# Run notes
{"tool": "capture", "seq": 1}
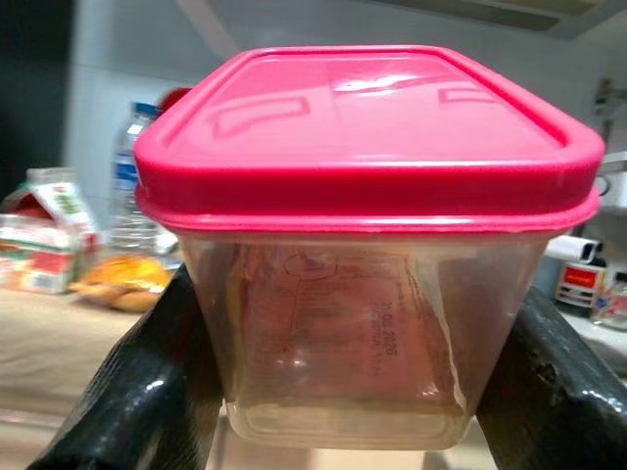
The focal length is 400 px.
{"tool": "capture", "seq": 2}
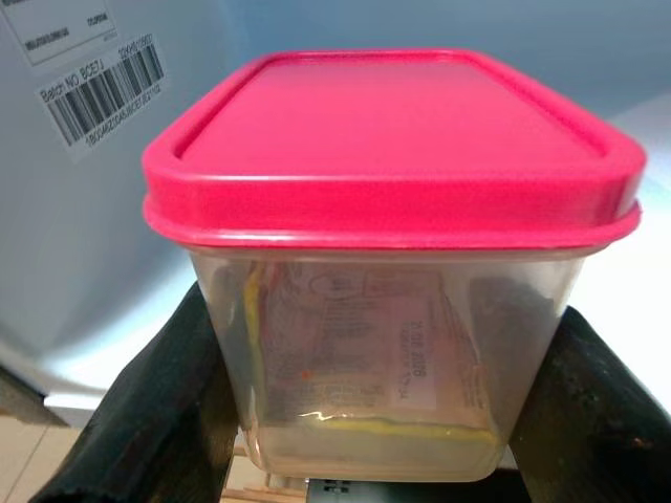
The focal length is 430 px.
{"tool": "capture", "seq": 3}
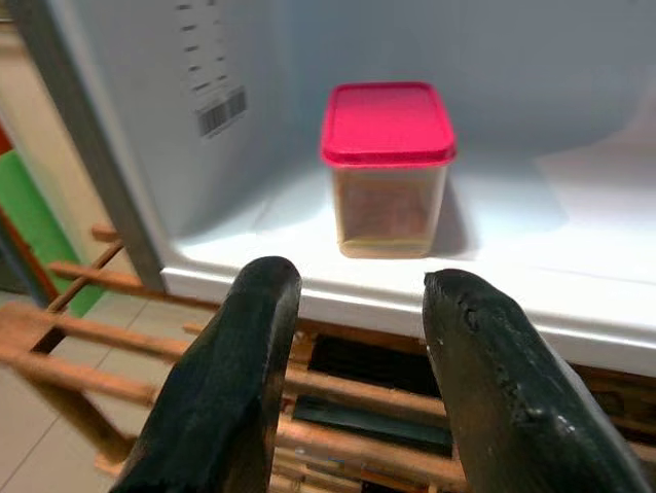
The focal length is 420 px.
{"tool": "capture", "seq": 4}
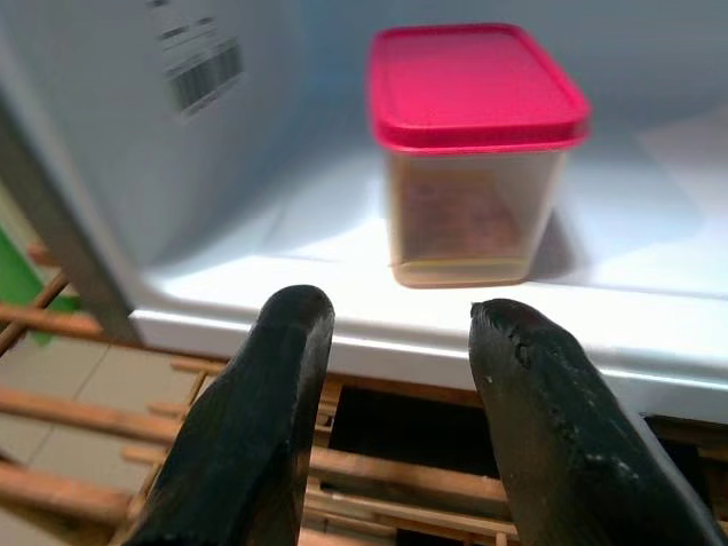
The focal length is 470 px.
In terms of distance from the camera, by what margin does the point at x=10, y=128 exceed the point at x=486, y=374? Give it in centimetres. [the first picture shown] About 72.6 cm.
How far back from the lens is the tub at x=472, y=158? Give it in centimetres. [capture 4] About 12.7 cm.
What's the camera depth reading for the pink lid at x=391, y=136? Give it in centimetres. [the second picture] About 6.2 cm.
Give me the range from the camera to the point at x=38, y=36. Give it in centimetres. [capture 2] About 13.6 cm.
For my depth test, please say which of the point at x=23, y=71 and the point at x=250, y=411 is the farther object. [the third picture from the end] The point at x=23, y=71.
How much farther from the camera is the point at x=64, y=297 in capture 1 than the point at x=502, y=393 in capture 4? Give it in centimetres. 26.4 cm.
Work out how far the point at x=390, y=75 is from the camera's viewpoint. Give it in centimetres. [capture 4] About 14.7 cm.
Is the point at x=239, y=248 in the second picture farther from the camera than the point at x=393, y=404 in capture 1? No.
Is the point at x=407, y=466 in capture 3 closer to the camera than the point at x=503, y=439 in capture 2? No.
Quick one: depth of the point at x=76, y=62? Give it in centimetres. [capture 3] About 16.6 cm.
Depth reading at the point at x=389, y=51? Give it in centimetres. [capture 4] About 16.4 cm.
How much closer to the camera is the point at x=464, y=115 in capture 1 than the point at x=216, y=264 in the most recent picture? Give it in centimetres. 11.1 cm.
